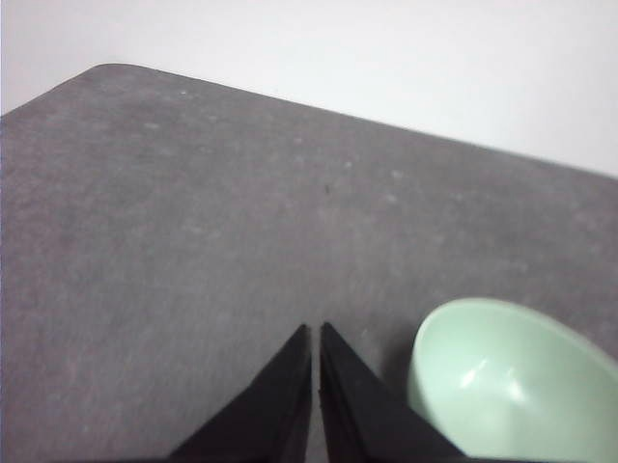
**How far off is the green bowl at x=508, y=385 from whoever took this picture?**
About 29.2 cm

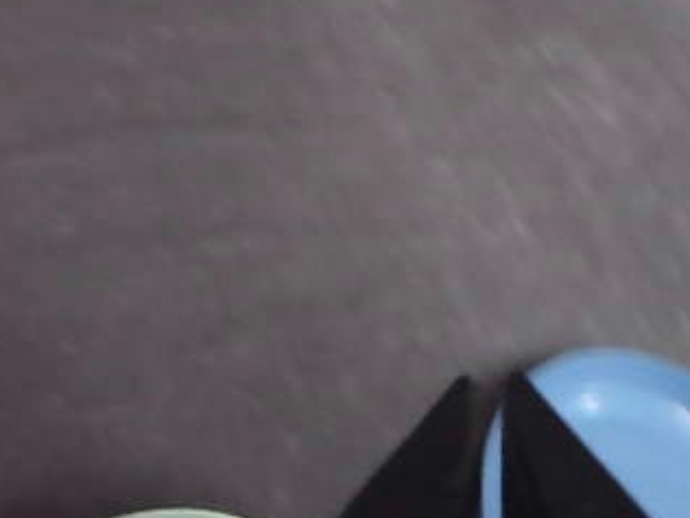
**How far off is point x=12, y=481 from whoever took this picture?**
About 41.1 cm

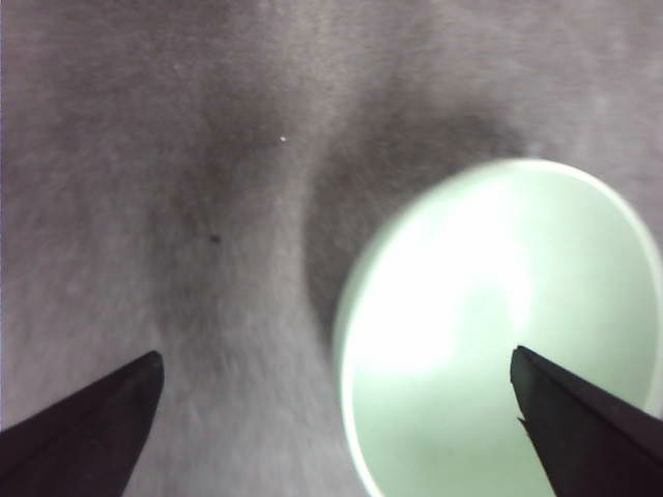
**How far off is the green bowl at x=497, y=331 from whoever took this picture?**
About 22.3 cm

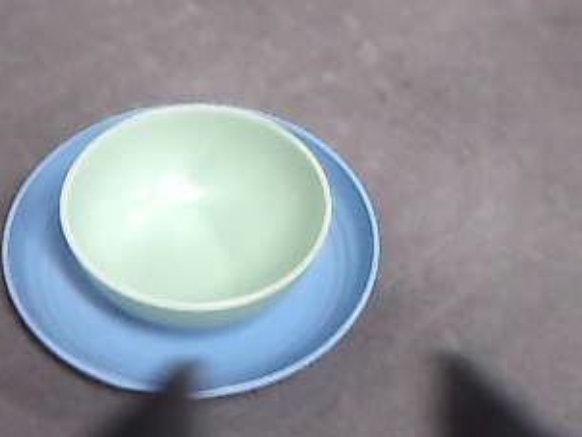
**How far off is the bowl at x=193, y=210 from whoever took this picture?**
About 51.4 cm

